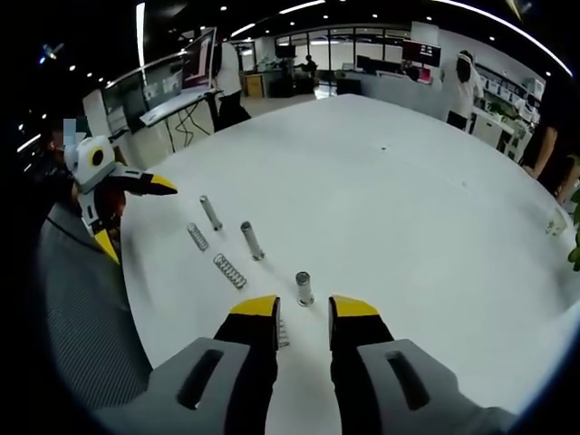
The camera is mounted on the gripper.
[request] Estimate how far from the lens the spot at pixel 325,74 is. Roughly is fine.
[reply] Roughly 3.88 m from the viewpoint.
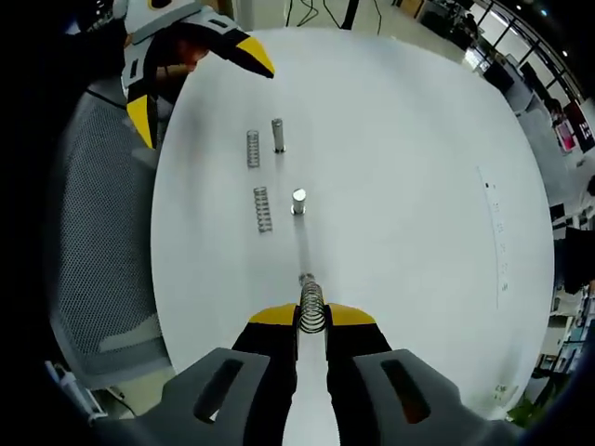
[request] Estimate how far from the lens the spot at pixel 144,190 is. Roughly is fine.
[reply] Roughly 0.23 m from the viewpoint.
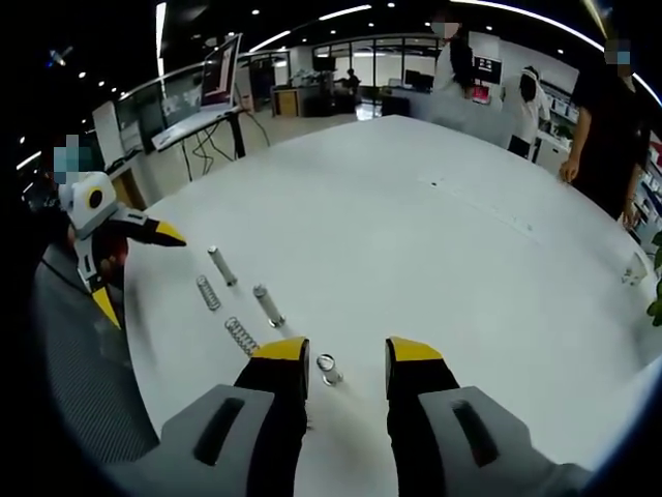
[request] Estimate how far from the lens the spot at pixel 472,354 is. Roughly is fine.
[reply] Roughly 0.17 m from the viewpoint.
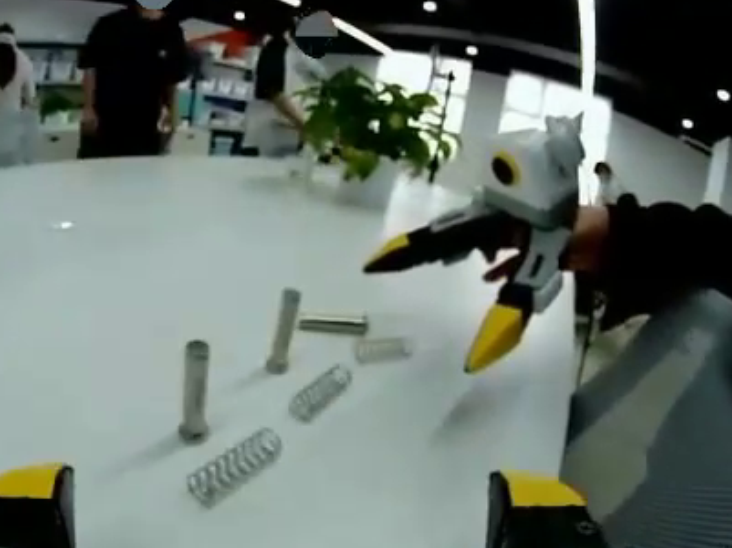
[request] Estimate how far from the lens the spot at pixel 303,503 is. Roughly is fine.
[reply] Roughly 0.16 m from the viewpoint.
